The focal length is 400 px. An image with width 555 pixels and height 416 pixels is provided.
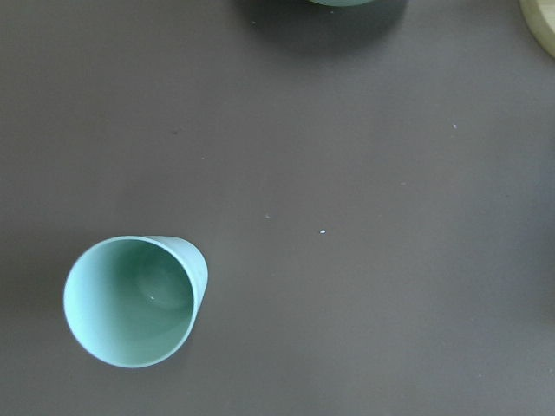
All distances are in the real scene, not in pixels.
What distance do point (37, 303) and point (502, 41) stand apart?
41.1cm

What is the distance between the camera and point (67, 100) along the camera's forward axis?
310 millimetres

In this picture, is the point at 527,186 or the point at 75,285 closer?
the point at 75,285

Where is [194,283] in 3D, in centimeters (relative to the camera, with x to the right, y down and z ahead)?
(-5.2, 4.7, 24.7)

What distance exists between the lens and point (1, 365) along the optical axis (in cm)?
32.0

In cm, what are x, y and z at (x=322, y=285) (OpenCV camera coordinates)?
(3.4, 6.1, 30.9)

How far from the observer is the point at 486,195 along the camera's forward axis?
302mm

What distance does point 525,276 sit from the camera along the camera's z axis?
304 mm

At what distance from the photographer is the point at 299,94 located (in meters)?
0.304

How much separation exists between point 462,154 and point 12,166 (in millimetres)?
347

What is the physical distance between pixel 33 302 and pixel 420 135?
0.328m

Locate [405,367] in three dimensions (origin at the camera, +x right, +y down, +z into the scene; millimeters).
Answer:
(98, 125, 310)

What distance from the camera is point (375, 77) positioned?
302 mm

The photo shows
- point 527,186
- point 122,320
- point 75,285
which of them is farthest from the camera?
point 527,186

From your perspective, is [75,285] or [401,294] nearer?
[75,285]

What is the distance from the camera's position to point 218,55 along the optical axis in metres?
0.305

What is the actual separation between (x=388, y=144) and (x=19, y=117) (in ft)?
0.937

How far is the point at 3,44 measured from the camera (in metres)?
0.310

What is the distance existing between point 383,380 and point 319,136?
0.195 metres

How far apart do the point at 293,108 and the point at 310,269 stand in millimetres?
124

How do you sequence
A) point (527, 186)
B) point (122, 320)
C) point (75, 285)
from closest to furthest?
1. point (75, 285)
2. point (122, 320)
3. point (527, 186)

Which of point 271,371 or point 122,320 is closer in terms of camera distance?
point 122,320

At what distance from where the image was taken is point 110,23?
30.6 centimetres
